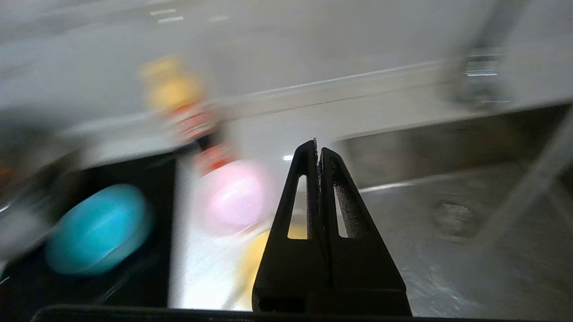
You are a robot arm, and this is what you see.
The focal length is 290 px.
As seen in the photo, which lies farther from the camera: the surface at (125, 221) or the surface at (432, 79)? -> the surface at (432, 79)
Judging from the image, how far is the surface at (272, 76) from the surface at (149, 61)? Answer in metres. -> 0.243 metres
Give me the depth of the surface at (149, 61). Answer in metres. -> 0.562 metres
